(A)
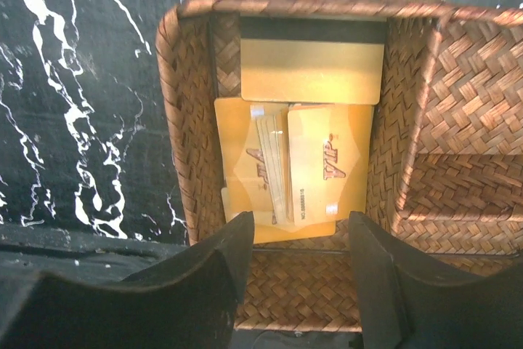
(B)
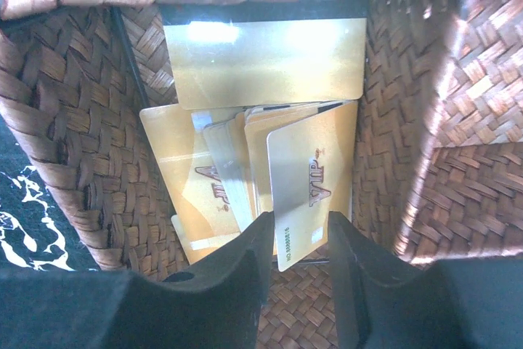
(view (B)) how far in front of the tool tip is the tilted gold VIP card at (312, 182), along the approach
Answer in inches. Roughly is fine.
1

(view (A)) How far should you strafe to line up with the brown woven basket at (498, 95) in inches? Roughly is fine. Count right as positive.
5

